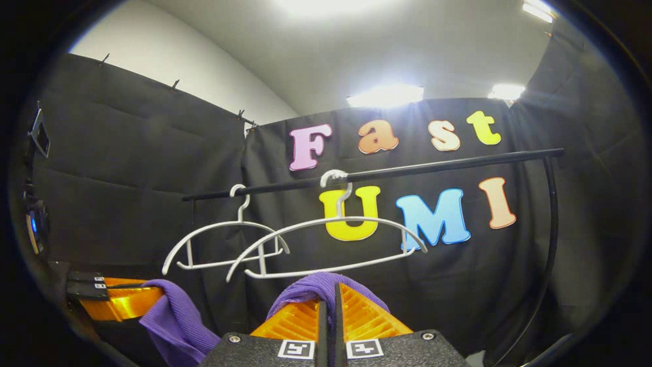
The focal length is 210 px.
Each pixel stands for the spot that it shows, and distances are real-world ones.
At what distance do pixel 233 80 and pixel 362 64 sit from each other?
1.66m

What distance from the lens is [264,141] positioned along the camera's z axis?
1.34m

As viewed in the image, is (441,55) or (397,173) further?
(441,55)

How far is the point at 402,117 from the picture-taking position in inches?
45.94

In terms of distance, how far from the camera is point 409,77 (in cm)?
248.2

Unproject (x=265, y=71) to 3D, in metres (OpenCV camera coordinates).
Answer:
(-0.838, -1.758, 2.413)

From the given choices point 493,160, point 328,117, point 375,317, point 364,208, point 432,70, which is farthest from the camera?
point 432,70

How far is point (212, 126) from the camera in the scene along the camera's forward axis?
1.11 meters

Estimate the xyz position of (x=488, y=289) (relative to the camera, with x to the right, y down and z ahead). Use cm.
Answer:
(77.9, 57.4, 64.7)

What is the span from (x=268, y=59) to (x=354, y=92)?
1.40 meters

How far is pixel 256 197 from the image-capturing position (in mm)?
1173

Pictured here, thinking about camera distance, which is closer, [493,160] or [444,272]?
[493,160]

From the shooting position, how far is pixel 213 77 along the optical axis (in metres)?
1.78

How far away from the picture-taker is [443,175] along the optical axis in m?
0.95

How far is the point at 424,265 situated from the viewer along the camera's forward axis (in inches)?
32.00

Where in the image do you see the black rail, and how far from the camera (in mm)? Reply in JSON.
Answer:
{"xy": [381, 173], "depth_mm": 340}

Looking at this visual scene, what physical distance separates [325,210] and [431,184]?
22.26 inches

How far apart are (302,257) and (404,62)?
278.9cm

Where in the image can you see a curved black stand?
[549, 263]
